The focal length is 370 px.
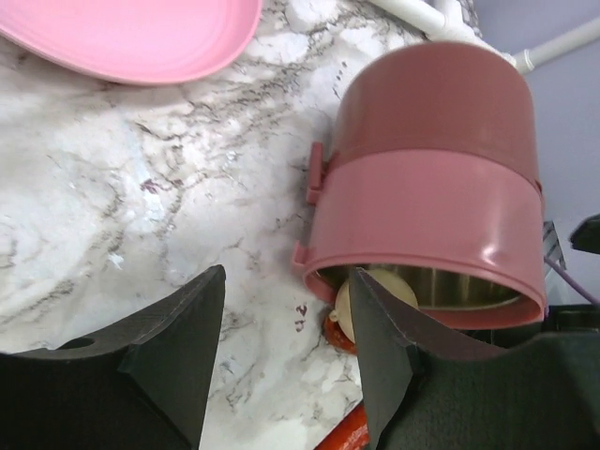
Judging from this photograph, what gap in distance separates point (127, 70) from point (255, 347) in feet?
0.610

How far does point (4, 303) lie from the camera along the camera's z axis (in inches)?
6.54

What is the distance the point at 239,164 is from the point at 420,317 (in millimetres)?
192

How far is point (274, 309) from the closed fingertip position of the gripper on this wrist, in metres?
0.116

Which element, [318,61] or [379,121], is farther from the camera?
[318,61]

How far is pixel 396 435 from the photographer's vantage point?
7.9 centimetres

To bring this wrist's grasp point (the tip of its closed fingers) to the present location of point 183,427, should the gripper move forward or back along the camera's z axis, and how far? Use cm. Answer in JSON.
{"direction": "back", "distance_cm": 5.2}

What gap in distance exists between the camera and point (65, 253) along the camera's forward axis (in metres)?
0.184

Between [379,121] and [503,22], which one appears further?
[503,22]

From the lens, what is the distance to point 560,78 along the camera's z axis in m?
0.551

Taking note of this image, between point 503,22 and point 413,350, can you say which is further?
point 503,22

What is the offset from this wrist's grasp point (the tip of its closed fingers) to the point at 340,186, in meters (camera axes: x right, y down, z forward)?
(0.030, -0.045, 0.074)

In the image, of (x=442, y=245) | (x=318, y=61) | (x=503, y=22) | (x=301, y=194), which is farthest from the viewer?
(x=503, y=22)

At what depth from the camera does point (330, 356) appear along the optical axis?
284 mm

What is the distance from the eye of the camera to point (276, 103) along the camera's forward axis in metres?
0.287

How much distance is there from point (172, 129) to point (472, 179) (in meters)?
0.178

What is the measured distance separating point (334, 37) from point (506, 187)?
0.757 ft

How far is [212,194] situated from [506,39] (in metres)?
0.583

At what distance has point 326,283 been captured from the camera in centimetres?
27.1

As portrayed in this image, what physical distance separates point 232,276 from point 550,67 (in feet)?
1.955

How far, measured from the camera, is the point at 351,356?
0.298m

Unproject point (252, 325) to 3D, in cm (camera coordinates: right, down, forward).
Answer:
(-3.4, 6.4, 24.6)

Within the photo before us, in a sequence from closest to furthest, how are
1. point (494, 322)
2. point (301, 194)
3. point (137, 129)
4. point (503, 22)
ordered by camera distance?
point (137, 129), point (494, 322), point (301, 194), point (503, 22)

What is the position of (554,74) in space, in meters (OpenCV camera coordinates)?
(0.383, -0.236, 0.553)

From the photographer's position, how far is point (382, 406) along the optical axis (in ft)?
0.293

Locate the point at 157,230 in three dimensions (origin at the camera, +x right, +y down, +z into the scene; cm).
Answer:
(-8.6, 0.0, 21.5)

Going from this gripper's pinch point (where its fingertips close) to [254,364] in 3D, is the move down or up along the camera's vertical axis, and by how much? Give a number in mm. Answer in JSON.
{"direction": "down", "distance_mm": 70}
